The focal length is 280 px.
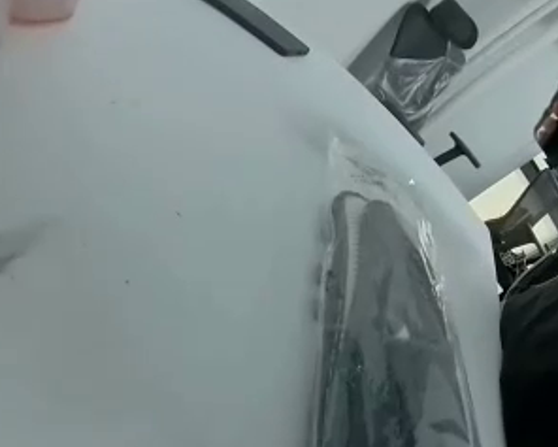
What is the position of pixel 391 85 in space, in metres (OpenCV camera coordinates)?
(0.464, -0.652, 1.251)

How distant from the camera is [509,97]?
1462 mm

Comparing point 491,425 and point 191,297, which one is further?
point 491,425

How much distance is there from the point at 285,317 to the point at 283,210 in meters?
0.08

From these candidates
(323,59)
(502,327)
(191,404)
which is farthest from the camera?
(323,59)

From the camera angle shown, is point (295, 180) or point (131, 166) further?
point (295, 180)

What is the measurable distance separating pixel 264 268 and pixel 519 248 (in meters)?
2.02

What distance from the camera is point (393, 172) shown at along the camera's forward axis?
1.113 ft

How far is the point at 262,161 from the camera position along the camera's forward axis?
221 mm

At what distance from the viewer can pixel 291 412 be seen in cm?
11.1

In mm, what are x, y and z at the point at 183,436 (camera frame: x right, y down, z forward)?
(-41, 75, 89)

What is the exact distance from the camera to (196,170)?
18.5 centimetres

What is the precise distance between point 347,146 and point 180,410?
28.9 cm

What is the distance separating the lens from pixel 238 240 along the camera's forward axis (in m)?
0.17

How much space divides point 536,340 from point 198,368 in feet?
1.00

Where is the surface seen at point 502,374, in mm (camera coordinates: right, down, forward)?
(226, 144, 201)

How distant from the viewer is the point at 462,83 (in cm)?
153.8

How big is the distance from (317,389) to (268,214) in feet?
0.37

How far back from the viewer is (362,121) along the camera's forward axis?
0.39 meters

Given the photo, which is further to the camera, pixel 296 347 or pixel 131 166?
pixel 131 166

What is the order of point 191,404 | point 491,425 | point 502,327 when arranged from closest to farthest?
point 191,404
point 491,425
point 502,327

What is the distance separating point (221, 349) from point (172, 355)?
2.1 cm

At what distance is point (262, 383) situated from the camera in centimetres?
11.6
